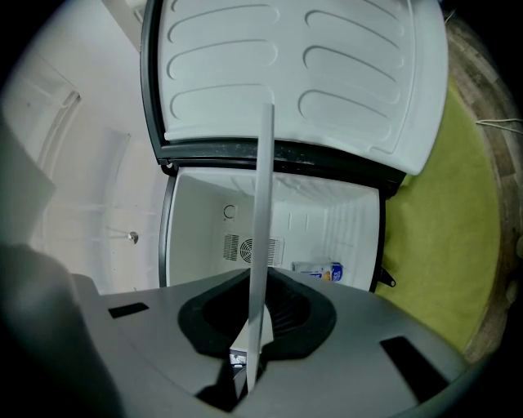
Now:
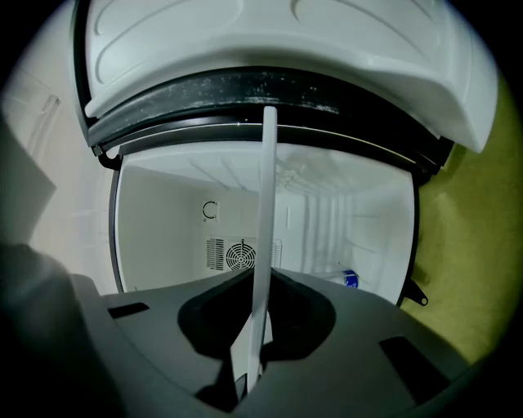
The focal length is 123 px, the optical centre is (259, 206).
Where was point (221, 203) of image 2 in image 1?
[238, 207]
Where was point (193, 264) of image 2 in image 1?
[211, 255]
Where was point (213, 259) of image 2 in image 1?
[229, 251]
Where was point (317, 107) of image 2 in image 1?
[303, 162]
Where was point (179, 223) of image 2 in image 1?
[207, 219]
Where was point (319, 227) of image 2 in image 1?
[314, 229]
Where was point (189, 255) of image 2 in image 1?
[210, 246]
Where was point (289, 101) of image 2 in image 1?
[291, 160]
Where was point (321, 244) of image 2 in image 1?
[315, 243]
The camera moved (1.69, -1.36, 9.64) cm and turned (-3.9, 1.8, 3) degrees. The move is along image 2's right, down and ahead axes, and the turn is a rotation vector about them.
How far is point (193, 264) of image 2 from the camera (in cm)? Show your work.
Same point in image 1: (211, 255)
Lens distortion: too large to triangulate
Depth ≈ 30.2 cm
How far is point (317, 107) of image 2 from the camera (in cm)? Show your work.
Same point in image 1: (303, 162)
Lens distortion: too large to triangulate
Depth ≈ 5.8 cm
